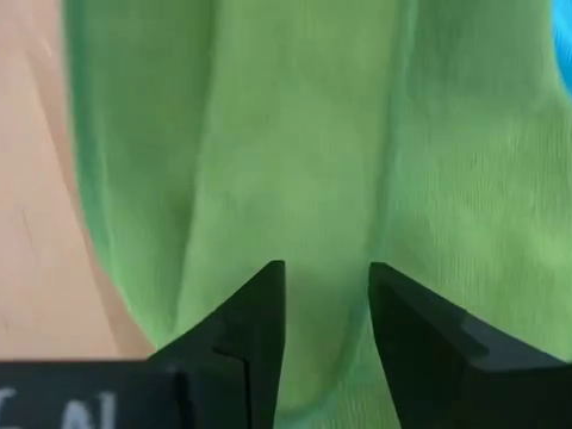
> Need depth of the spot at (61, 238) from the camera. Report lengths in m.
I'd estimate 0.157 meters.
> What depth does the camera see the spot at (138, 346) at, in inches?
I'd estimate 5.9 inches.
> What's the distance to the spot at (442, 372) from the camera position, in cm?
It's about 6.2 centimeters away.
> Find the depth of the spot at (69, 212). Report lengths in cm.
Its depth is about 16.0 centimeters.
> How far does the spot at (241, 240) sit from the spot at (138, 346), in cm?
Close to 5.7 centimeters.
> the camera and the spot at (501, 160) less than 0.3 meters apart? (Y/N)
Y.
